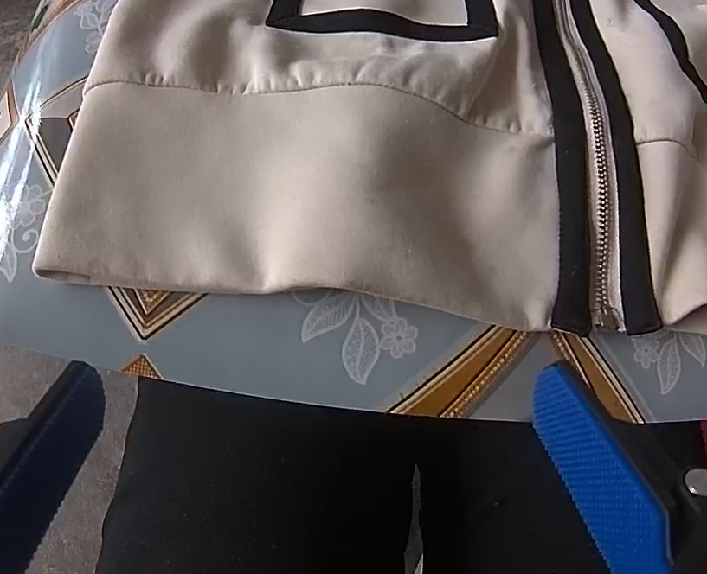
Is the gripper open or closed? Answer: It is open
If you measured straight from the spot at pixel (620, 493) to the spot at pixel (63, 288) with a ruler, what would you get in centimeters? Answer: About 19.3 cm.
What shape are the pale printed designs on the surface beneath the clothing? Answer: Flowers and leaves
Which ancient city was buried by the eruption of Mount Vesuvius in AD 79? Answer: The Roman city of Pompeii was buried by the eruption.
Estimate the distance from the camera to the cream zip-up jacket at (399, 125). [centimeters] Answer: Close to 21.6 cm.
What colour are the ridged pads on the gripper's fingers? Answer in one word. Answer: Blue
